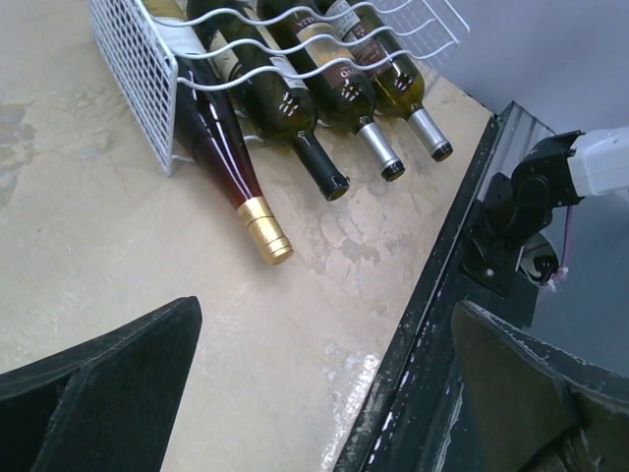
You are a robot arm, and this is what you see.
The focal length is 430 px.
Between pixel (355, 136) and pixel (567, 106), which is further from where the shot was taken?
pixel (567, 106)
From the camera's point of view, is pixel (48, 273) or pixel (549, 270) farther away?
pixel (549, 270)
distance from camera to pixel (301, 327) (metres)? Leave out the unit.
0.416
Tell me how far it is between pixel (301, 327) and pixel (567, 106). Answer in metres. Leave out the unit.
0.608
does pixel (114, 38) sit further than 0.2 m away from the lens
Return a boolean.
True
What depth does the camera see pixel (245, 449) at (metres)? Leave out the unit.
0.351
